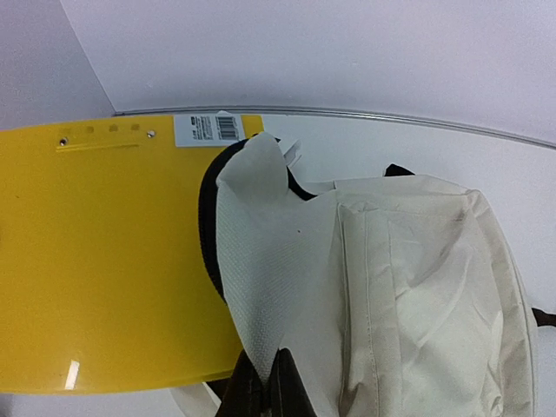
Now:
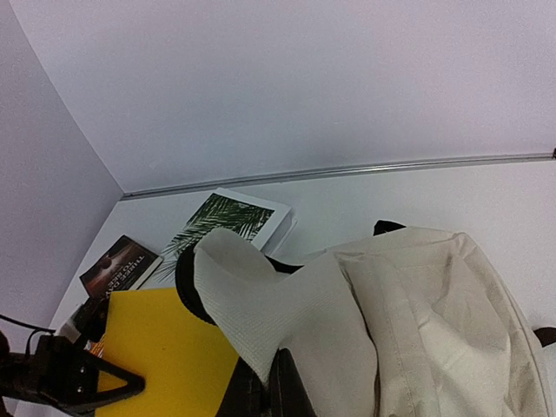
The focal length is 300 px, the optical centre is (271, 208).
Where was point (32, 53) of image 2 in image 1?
out of view
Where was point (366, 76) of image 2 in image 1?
[389, 24]
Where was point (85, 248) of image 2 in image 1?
hidden
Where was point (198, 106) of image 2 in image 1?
[211, 26]
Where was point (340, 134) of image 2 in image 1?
[352, 76]
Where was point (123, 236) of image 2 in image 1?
hidden
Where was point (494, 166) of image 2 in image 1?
[497, 139]
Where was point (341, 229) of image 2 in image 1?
[343, 168]
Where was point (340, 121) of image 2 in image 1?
[355, 63]
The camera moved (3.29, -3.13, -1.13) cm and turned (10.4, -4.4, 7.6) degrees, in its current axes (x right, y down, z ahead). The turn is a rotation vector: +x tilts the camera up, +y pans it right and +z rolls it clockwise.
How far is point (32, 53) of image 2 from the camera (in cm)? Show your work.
Same point in image 1: out of view, so can't triangulate
Depth ≈ 48.9 cm
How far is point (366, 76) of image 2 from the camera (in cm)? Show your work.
Same point in image 1: (389, 24)
Lens distortion: too large to triangulate
Depth ≈ 46.5 cm
